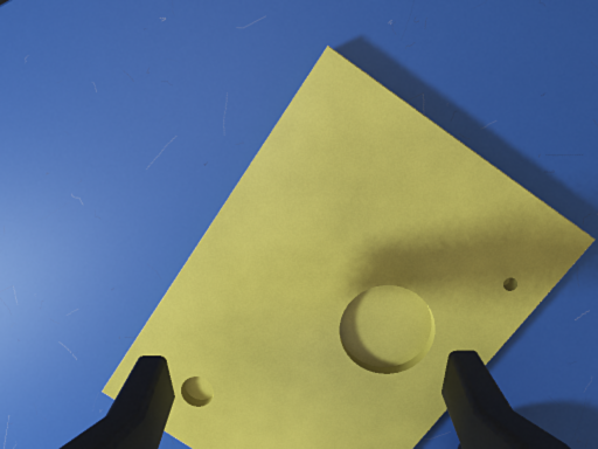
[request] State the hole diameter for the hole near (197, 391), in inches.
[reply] 0.7
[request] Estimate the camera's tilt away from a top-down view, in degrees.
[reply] 11
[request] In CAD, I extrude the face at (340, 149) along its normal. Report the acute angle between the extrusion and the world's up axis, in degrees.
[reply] 0
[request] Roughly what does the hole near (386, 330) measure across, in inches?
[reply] 1.8
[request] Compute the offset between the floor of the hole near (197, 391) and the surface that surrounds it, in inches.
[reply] 0.2
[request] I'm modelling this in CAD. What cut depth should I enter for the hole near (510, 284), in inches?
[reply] 0.3
